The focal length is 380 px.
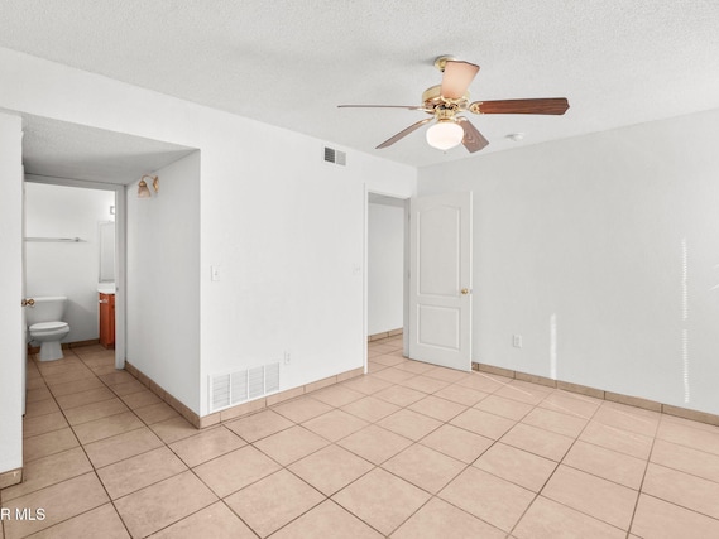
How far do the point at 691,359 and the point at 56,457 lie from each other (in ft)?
15.7

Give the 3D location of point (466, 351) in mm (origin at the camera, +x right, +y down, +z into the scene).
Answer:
(1247, 951, 4364)

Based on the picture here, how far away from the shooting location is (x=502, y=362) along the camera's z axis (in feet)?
13.8

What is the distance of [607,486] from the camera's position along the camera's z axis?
86.2 inches

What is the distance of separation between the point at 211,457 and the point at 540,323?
3.28 m

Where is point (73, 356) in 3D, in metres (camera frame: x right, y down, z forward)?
(-3.71, 1.13, 4.92)

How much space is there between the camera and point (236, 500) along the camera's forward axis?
206cm

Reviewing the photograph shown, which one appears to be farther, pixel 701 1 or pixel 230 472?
pixel 230 472

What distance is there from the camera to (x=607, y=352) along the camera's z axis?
138 inches

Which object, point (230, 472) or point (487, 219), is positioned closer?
point (230, 472)

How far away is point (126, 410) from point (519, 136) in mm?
4359

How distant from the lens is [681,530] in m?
1.84

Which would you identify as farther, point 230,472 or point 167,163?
point 167,163

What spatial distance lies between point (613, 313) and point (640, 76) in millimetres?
2034

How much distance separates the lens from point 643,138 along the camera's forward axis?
3.27m

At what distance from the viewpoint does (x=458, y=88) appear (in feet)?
6.63

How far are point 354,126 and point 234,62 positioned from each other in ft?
4.25

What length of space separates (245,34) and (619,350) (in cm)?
387

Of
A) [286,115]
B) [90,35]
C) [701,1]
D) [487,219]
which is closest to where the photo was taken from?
[701,1]

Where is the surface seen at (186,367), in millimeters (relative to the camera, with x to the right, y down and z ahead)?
(-1425, 812, 3116)

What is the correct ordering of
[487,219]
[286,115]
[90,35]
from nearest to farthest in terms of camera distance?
[90,35]
[286,115]
[487,219]

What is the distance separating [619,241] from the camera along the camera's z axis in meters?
3.43

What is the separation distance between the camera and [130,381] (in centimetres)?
399
